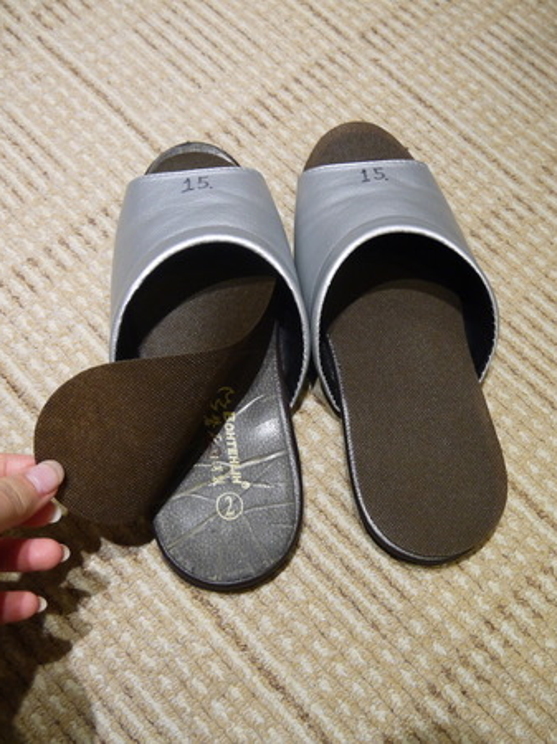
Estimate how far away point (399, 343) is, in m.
0.42
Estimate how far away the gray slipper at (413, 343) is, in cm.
45.1
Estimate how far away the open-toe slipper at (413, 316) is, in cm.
45.1
